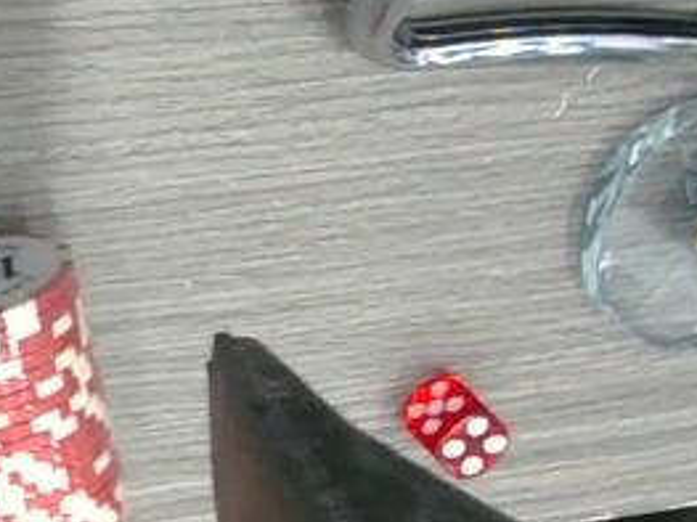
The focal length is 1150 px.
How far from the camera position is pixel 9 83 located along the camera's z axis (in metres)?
0.225

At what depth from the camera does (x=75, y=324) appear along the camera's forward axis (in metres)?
0.217

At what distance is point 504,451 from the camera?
1.027 feet

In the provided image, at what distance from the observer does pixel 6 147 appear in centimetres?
23.0

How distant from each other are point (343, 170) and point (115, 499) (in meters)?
0.089

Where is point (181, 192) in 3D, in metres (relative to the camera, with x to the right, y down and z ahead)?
(-0.037, -0.015, 0.250)

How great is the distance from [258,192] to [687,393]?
5.41 inches

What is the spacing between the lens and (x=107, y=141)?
239 millimetres

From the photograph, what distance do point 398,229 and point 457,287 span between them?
2.3 centimetres

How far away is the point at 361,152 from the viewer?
26.4 cm

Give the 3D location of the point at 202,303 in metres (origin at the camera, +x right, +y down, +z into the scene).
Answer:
(-0.034, 0.010, 0.262)

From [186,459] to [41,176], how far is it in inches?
3.21

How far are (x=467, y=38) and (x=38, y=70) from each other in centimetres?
9.2

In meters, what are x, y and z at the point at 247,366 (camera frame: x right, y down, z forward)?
(-0.011, 0.011, 0.121)

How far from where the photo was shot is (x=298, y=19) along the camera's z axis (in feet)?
0.805

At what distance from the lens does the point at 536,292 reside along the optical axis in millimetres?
297

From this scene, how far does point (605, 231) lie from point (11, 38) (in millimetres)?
150

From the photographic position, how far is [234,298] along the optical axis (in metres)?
0.265
